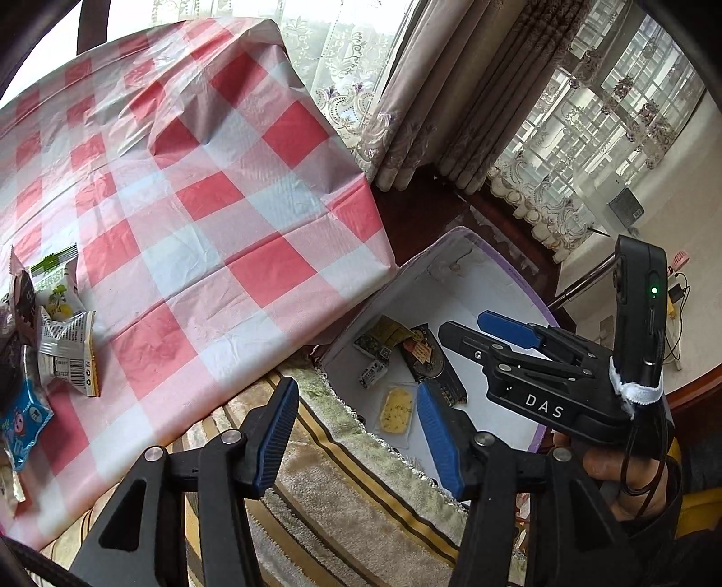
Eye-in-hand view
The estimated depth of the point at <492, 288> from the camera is 0.403 meters.
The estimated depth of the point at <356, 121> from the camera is 1.010 meters.
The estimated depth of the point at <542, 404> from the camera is 0.112 meters.
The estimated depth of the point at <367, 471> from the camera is 0.130 meters.
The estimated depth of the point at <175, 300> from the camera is 0.173 meters.
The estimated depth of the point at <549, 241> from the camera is 1.364 meters.
